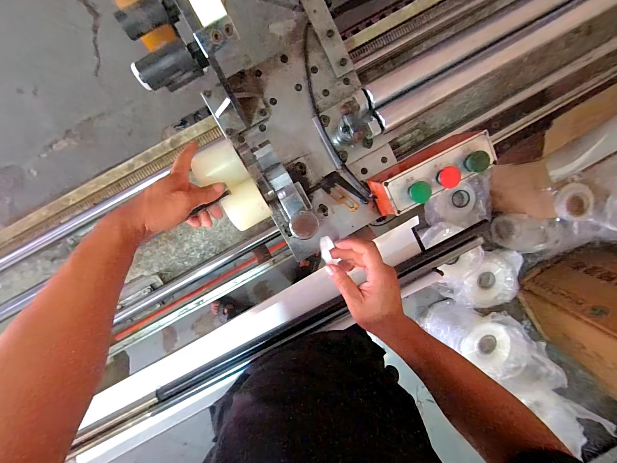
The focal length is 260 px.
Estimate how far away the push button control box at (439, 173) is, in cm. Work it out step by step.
Opposite edges: (375, 201), (491, 141)
Real size ≈ 26.2 cm
Size in pixels = √((491 - 375)² + (201 - 141)²) = 131 px
Distance = focal length · real size / size in pixels = 260 · 26.2 / 131 = 52.0 cm
